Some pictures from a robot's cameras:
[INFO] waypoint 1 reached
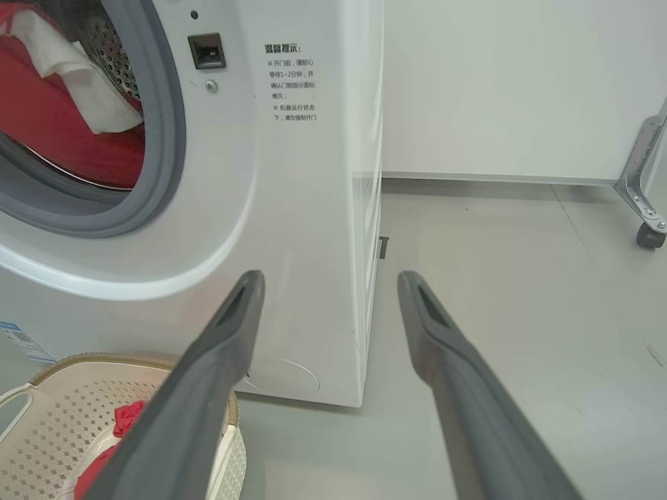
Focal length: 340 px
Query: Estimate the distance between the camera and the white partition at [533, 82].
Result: Close to 702 millimeters.
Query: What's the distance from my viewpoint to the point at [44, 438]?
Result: Looks like 390 millimeters.
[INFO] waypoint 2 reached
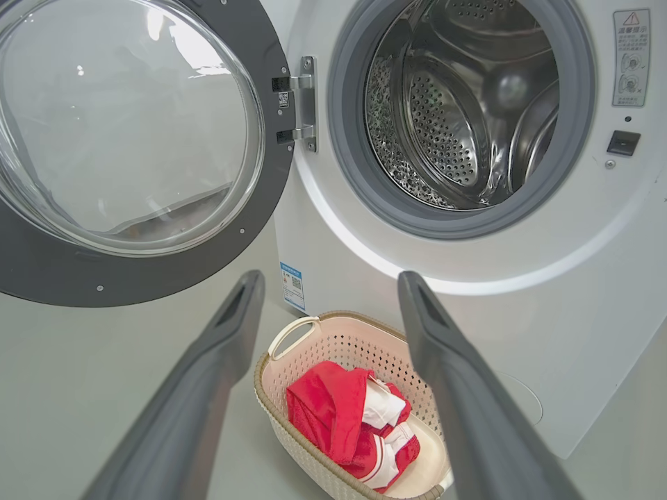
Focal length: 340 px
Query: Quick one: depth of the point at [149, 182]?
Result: Its depth is about 366 millimeters.
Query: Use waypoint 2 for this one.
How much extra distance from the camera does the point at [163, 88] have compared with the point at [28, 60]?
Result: The point at [163, 88] is 70 millimeters farther back.
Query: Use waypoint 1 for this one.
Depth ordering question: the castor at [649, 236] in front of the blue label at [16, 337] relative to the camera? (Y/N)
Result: N
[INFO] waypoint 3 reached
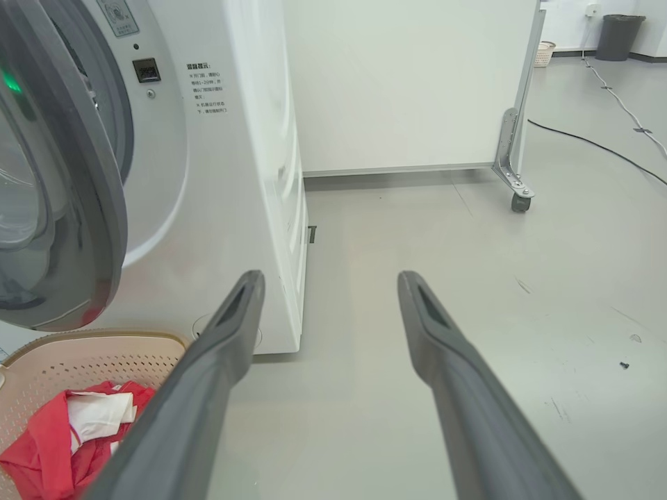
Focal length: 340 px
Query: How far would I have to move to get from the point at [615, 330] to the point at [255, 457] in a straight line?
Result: The distance is about 631 millimeters.
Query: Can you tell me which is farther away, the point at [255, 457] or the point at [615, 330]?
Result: I think the point at [615, 330].
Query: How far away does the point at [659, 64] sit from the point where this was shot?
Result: Approximately 2212 millimeters.
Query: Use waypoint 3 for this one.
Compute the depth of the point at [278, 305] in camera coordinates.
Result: It's about 486 millimeters away.
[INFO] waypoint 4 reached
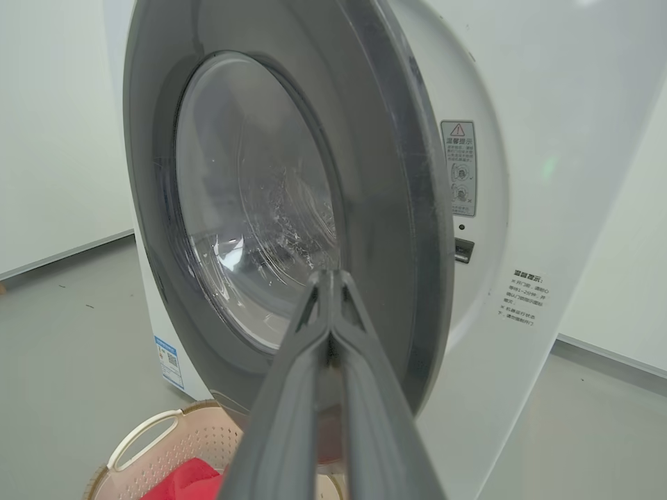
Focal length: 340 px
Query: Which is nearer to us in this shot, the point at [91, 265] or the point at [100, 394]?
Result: Going with the point at [100, 394].
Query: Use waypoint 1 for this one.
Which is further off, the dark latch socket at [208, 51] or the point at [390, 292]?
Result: Farther: the point at [390, 292]
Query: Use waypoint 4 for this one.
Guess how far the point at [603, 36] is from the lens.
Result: Its depth is about 199 millimeters.
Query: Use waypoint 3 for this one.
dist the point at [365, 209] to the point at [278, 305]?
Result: I'd say 551 millimeters.
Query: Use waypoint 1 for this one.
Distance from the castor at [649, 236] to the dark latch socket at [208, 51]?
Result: approx 887 millimeters
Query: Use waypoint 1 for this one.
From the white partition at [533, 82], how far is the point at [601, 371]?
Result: My estimate is 552 millimeters.
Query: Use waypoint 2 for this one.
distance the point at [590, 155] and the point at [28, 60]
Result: Somewhere around 516 millimeters.
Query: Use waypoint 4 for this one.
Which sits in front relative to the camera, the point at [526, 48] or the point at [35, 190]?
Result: The point at [526, 48] is in front.
